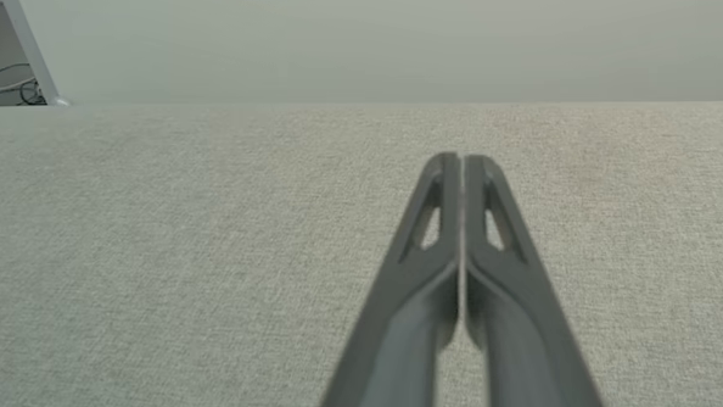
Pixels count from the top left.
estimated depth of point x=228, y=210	38.0 cm
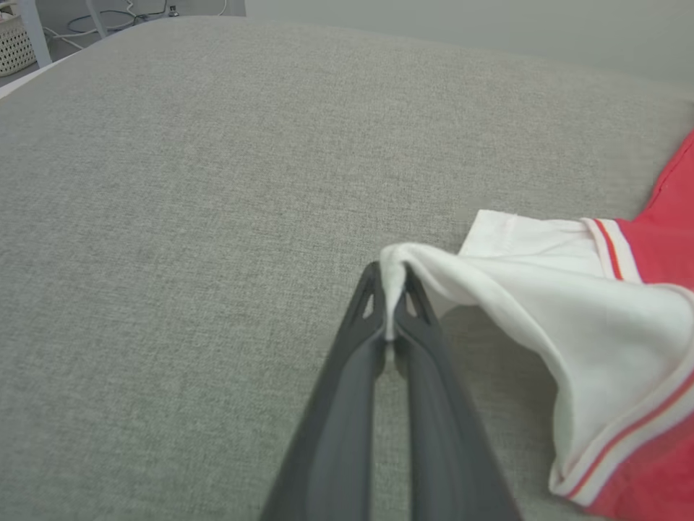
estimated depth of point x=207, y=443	12.7 cm
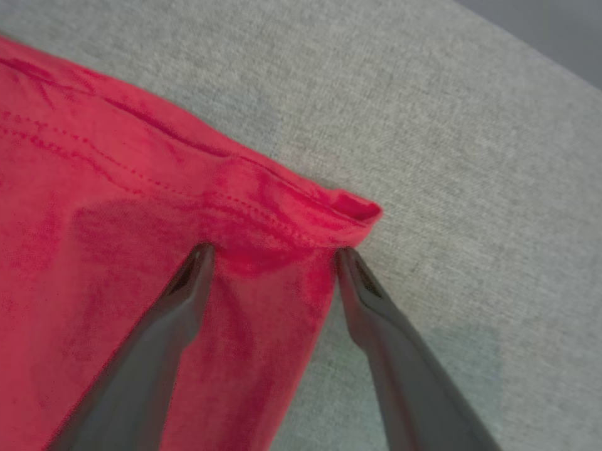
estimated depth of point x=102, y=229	10.7 cm
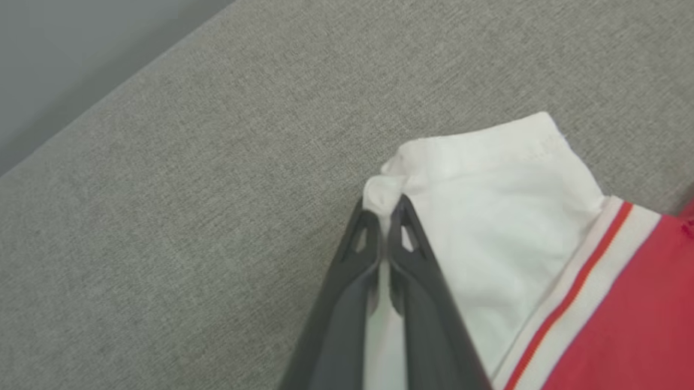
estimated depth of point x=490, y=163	14.8 cm
